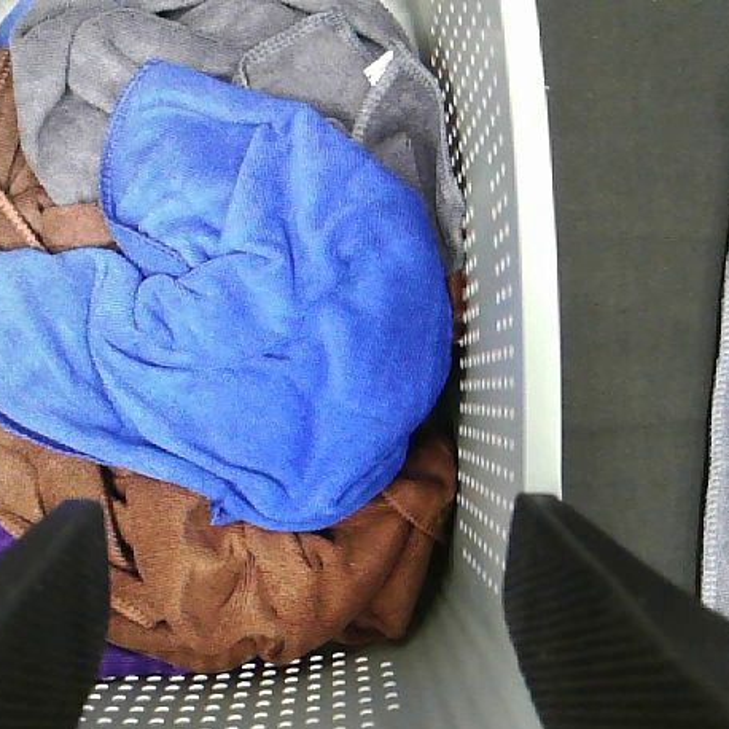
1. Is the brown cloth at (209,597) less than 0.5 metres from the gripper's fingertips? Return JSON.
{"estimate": true}
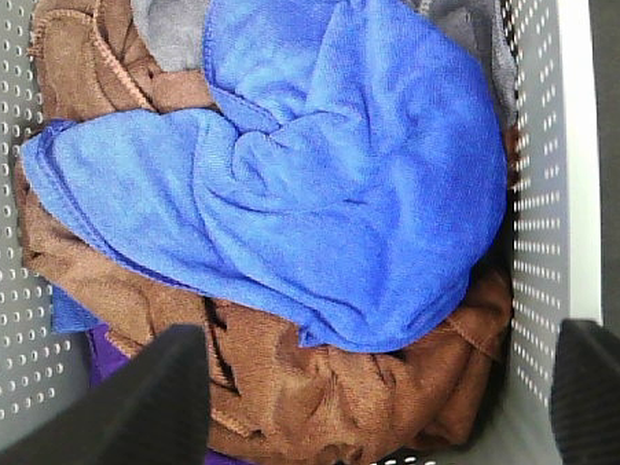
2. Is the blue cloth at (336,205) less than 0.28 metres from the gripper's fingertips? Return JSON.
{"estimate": true}
